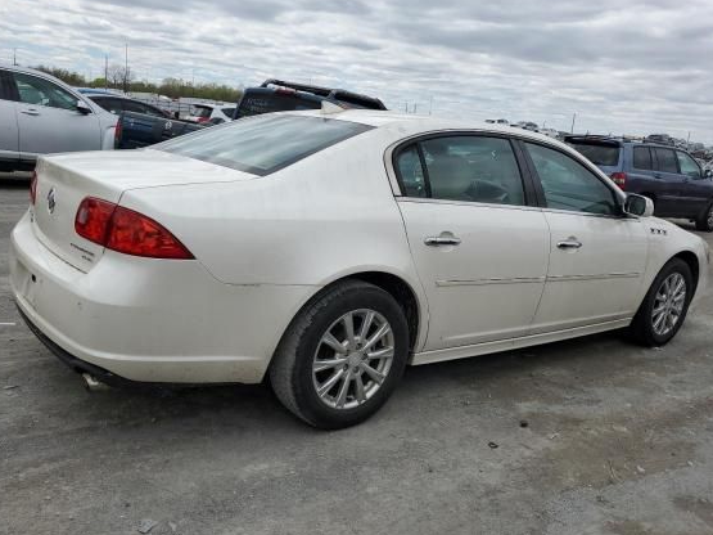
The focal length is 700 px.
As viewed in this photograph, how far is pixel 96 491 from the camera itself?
9.10ft

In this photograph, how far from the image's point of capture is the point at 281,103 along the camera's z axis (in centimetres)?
1063

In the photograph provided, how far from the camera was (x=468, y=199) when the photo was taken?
3.88m

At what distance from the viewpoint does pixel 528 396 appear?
13.8ft

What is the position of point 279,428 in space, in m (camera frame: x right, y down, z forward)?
(-0.38, 0.80, 3.45)

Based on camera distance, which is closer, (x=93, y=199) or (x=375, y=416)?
(x=93, y=199)

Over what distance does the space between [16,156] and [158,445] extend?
28.0ft

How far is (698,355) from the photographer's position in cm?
544

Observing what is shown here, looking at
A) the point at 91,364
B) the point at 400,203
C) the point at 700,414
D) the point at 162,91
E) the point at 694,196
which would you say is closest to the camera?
the point at 91,364

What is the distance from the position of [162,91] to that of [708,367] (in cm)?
7324

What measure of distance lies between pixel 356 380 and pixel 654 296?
2.87 metres

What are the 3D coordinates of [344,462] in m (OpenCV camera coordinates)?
(-0.05, 0.89, 3.20)

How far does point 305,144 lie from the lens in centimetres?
356

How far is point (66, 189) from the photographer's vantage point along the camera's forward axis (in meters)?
3.20

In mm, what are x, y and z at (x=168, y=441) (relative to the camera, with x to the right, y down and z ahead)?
(-867, 805, 3226)

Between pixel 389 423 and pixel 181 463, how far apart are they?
1113 millimetres

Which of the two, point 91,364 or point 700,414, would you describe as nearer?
point 91,364

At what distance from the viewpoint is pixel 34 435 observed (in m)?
3.14

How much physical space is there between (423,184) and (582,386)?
5.94 feet

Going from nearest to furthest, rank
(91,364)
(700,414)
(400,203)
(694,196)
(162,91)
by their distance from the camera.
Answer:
(91,364)
(400,203)
(700,414)
(694,196)
(162,91)

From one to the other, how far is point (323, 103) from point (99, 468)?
244 cm

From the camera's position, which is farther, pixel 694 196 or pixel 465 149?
pixel 694 196

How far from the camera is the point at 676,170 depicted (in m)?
13.7
